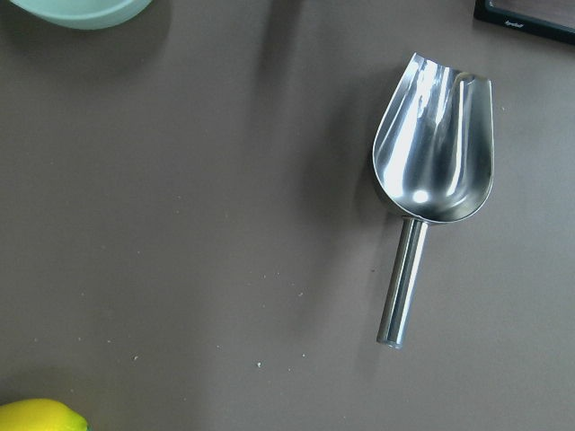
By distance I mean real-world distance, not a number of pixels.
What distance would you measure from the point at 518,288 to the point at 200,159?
29.2cm

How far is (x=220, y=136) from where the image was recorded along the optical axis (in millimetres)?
340

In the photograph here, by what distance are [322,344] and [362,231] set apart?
0.10 m

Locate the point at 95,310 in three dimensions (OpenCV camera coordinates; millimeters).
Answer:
(-151, 75, 326)

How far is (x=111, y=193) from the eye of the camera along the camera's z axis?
33.0 centimetres

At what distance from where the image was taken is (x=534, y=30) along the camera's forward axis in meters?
0.36

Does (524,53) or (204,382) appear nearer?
(204,382)

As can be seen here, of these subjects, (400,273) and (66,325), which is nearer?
(400,273)

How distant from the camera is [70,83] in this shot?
12.99 inches

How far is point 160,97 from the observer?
33.6 cm

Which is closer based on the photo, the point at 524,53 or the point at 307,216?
the point at 307,216

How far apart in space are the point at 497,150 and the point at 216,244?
10.03 inches

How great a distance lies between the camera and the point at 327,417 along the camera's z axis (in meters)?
0.34

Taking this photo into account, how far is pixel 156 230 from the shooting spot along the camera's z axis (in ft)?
1.09

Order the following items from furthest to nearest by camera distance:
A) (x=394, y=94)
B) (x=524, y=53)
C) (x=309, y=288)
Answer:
(x=524, y=53)
(x=309, y=288)
(x=394, y=94)

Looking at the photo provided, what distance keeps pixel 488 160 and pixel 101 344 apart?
335mm

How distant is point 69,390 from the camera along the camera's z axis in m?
0.32

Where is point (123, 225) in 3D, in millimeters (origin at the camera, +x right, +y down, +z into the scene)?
(-131, 9, 330)

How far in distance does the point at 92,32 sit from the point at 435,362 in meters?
0.39

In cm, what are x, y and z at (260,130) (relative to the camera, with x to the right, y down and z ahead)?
(-2.3, -6.9, 34.3)

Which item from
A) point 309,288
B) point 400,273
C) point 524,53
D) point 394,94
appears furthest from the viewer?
point 524,53

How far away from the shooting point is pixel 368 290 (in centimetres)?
34.7

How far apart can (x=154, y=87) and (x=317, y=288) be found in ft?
0.69
